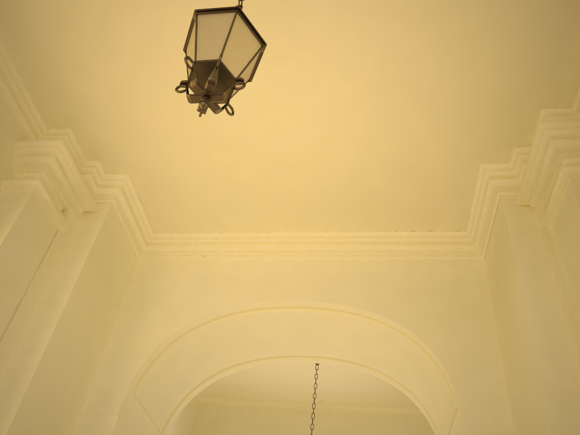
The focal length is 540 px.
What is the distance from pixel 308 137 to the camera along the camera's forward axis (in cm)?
600

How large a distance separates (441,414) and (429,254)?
1940 millimetres

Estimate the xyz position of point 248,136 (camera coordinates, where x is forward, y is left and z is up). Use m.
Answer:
(6.07, 0.46, 0.87)

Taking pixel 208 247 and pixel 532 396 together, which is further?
pixel 208 247

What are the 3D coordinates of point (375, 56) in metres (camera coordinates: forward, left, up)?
(5.33, -0.80, 1.48)

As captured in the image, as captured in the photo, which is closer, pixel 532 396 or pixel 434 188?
pixel 532 396

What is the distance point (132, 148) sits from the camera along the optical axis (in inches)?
249

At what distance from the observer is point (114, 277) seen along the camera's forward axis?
651cm

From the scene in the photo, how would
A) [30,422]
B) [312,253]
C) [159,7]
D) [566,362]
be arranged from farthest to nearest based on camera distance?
[312,253] > [159,7] > [30,422] > [566,362]

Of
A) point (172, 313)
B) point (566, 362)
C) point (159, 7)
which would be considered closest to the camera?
point (566, 362)

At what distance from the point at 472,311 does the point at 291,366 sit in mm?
4129

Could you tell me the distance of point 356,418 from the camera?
32.3 feet

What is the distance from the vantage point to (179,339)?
20.9 ft

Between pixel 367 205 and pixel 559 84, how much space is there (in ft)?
7.53

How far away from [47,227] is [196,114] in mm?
2014

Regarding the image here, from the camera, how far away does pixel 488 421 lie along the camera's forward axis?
5.03m

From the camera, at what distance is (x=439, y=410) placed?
19.7ft

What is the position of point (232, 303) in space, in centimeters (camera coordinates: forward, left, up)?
(648, 70, -104)

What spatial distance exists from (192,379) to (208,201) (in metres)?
2.35

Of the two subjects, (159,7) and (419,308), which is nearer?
(159,7)

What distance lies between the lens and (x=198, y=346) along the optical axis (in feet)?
21.8

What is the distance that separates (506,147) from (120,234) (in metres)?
4.58

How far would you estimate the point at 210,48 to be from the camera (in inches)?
120
